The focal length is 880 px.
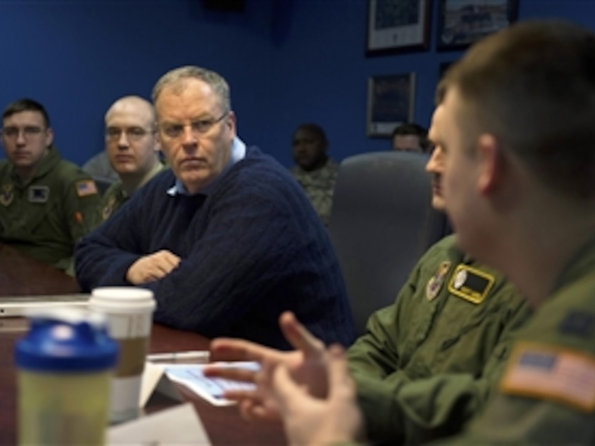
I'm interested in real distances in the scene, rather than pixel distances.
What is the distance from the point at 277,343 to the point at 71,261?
2.07m

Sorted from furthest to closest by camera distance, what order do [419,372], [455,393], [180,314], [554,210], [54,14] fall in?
[54,14] > [180,314] > [419,372] > [455,393] > [554,210]

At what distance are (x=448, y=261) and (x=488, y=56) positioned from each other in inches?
26.8

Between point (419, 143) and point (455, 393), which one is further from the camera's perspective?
point (419, 143)

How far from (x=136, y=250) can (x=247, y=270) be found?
634 millimetres

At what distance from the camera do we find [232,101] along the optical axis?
6740 millimetres

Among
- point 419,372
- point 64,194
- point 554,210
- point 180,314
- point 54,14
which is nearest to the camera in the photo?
point 554,210

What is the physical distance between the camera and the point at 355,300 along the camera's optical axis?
260cm

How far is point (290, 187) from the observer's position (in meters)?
2.21

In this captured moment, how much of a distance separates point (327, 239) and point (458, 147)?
1296 mm

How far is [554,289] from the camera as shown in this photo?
92 centimetres

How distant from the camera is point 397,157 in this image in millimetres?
2528

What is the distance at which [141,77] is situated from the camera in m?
6.41

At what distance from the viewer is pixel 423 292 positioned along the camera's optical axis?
5.24 ft

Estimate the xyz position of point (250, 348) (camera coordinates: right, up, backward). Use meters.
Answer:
(-0.06, -0.17, -1.16)

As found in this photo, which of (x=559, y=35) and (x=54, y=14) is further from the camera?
(x=54, y=14)

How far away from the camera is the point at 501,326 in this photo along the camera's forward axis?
1377mm

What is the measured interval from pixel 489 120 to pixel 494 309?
55cm

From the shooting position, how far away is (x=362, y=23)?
607cm

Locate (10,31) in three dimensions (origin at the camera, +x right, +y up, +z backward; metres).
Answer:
(-1.94, 1.29, -5.91)

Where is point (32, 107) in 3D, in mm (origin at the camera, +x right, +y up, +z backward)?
(-1320, 573, -4353)

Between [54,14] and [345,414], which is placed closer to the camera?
[345,414]

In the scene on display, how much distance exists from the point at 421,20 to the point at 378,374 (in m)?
4.21
